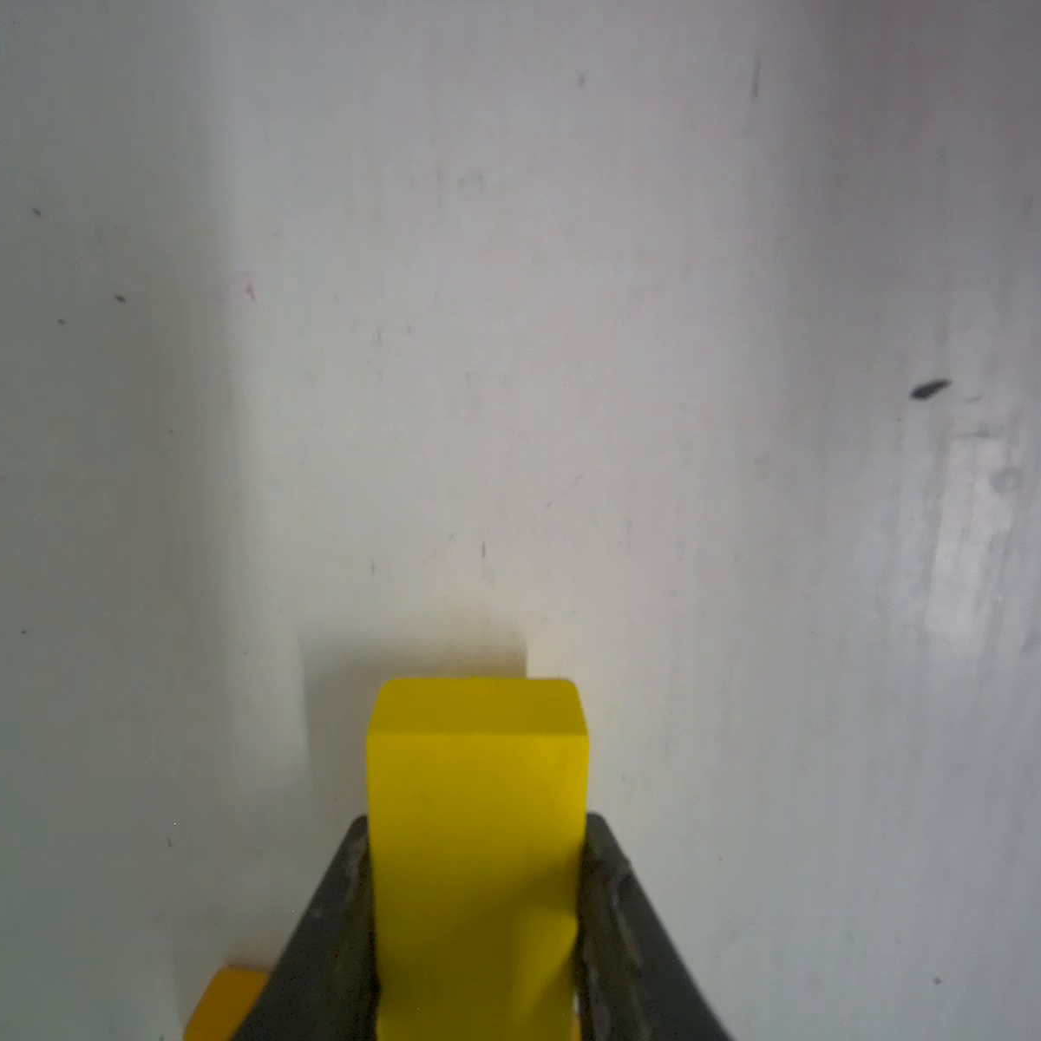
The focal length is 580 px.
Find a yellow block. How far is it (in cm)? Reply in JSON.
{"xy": [477, 749], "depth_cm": 7.7}
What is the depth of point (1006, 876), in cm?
9.7
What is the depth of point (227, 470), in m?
0.102
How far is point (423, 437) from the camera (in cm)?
9.5
